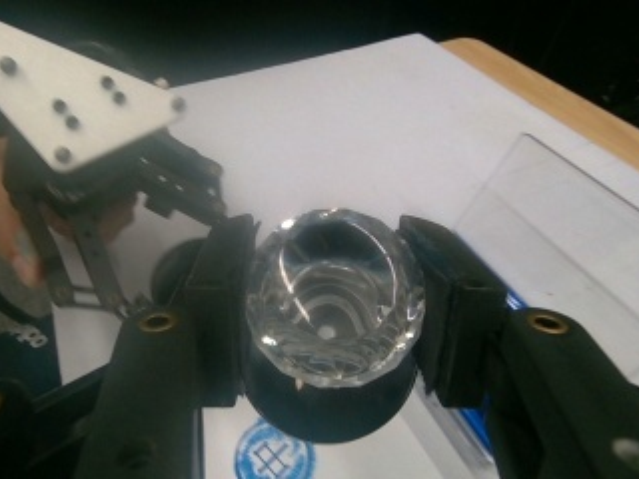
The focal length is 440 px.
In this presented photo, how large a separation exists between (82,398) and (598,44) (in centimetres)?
182.9

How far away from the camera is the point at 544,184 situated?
286mm

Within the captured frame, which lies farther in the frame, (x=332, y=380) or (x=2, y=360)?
(x=2, y=360)

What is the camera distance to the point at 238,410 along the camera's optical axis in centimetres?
24.5

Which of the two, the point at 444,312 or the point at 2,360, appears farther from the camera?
the point at 2,360

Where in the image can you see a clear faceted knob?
(334, 294)

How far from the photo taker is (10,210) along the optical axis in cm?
20.0

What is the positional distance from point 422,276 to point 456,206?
29.7 cm

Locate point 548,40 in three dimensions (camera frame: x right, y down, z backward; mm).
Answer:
(731, -639, -1436)

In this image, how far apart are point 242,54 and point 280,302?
2.463 ft

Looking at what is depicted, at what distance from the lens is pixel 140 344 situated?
65 mm

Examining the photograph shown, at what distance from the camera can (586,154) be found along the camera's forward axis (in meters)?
0.428

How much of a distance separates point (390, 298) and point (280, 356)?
2.4cm

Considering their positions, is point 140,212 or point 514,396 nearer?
point 514,396

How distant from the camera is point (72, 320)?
0.907ft

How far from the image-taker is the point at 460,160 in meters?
0.411

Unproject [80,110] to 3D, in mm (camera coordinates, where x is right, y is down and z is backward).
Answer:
(-94, -51, -164)

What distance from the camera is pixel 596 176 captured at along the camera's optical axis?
1.332 feet
